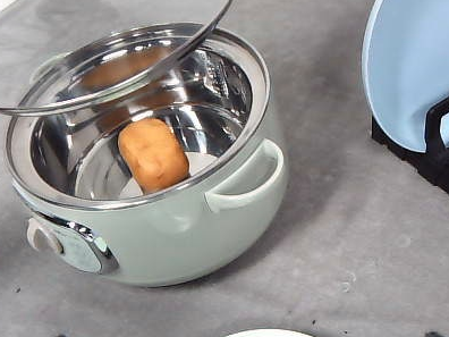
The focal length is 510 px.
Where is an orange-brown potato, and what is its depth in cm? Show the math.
Pixel: (151, 150)
Endpoints: (130, 166), (177, 140)
Size in the image = √((177 − 130)² + (166 − 140)²) = 54 px
Actual size ≈ 5.1 cm
Depth = focal length × actual size / size in the image = 510 × 5.1 / 54 = 48.2 cm
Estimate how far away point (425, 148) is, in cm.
50.0
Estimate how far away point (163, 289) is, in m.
0.49
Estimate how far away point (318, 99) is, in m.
0.62
